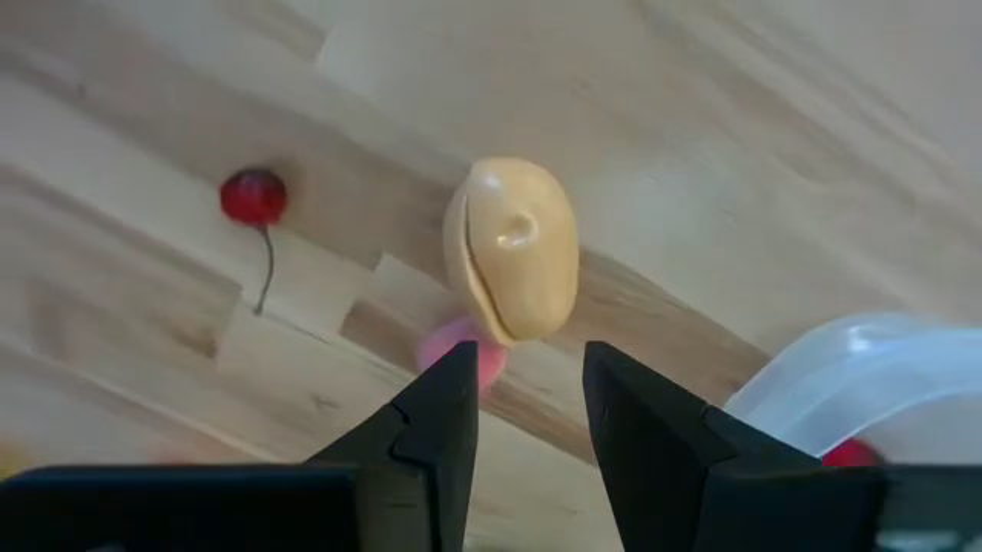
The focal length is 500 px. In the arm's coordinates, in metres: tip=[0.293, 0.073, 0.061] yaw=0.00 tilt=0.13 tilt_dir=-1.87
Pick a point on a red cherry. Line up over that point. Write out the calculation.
Red cherry: at (253, 189)
Spot straight below the gripper: (535, 284)
Gap right in the picture ≈ -0.092 m
Gap up in the picture ≈ 0.020 m
Picture right, in the arm's axes = (cos(yaw), sin(yaw)) = (cos(0.00), sin(0.00)) = (1.000, 0.000)
Picture up, in the arm's axes = (-sin(yaw), cos(yaw)) = (0.000, 1.000)
Move = gap right * picture right + gap up * picture up = -0.092 * (1.000, 0.000) + 0.020 * (0.000, 1.000) = (-0.092, 0.020) m
New position = tip + move = (0.293, 0.073) + (-0.092, 0.020) = (0.201, 0.093) m
Distance to move = sqrt((-0.092)^2 + 0.020^2) = 0.094 m
Lined up to begin with (within 0.02 m)? 0.094 >= 0.02, so no
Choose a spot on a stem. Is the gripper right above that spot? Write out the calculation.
Stem: at (264, 229)
Spot straight below the gripper: (535, 284)
Gap right in the picture ≈ -0.098 m
Gap up in the picture ≈ 0.001 m
Picture right, in the arm's axes = (cos(yaw), sin(yaw)) = (cos(0.00), sin(0.00)) = (1.000, 0.000)
Picture up, in the arm's axes = (-sin(yaw), cos(yaw)) = (0.000, 1.000)
Move = gap right * picture right + gap up * picture up = -0.098 * (1.000, 0.000) + 0.001 * (0.000, 1.000) = (-0.098, 0.001) m
New position = tip + move = (0.293, 0.073) + (-0.098, 0.001) = (0.195, 0.074) m
Distance to move = sqrt((-0.098)^2 + 0.001^2) = 0.098 m
Lined up (within 0.02 m)? 0.098 >= 0.02, so no
